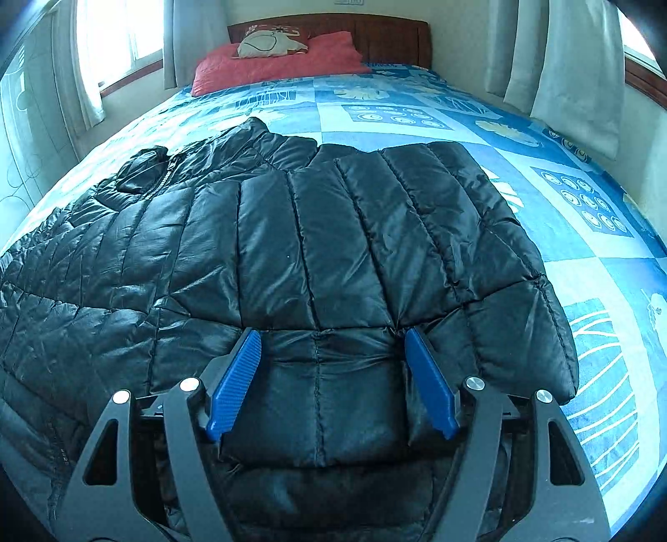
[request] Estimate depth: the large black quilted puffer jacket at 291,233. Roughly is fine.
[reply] approximately 0.15m
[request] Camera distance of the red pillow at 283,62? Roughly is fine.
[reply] approximately 0.83m
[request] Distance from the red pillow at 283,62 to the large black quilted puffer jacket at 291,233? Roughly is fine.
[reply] approximately 1.13m
